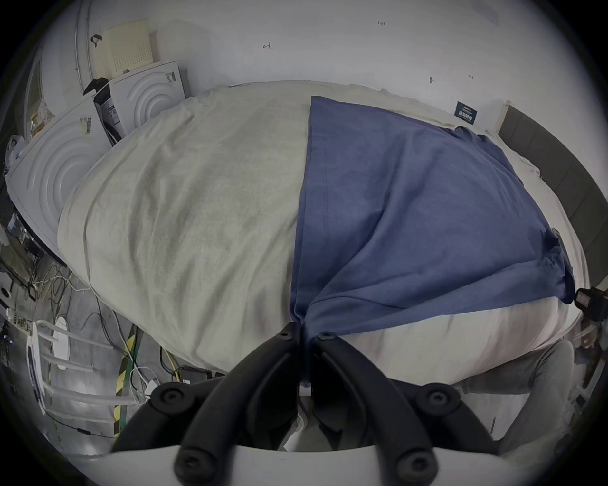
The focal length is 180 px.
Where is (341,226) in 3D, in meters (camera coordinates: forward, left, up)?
(0.155, -0.032, 0.015)

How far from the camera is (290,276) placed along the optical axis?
0.138 metres

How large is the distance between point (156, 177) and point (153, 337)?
221 millimetres

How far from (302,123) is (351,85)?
73.8 cm

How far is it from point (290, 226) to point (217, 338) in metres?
0.114

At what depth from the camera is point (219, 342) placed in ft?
0.411

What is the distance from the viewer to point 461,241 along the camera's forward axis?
15.1 centimetres

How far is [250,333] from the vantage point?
0.416 feet

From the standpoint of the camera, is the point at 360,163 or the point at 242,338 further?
the point at 360,163

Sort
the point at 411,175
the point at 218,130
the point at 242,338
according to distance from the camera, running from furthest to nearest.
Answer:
1. the point at 218,130
2. the point at 411,175
3. the point at 242,338

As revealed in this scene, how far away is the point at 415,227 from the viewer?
0.159 meters

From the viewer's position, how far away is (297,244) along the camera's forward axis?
0.150m

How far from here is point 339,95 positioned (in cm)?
46.0

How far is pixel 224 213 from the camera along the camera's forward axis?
0.547 ft

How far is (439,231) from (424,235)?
0.024 metres

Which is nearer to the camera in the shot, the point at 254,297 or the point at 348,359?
the point at 348,359

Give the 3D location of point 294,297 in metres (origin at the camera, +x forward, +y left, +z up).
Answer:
(0.131, 0.007, -0.040)

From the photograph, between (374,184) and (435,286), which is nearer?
(435,286)

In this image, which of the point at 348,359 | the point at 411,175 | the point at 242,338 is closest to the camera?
the point at 348,359

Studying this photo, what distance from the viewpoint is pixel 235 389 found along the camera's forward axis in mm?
48

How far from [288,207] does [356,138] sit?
17.7 centimetres

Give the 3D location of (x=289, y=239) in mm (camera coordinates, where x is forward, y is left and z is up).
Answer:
(151, 12, 3)

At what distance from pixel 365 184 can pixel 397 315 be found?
5.41 inches
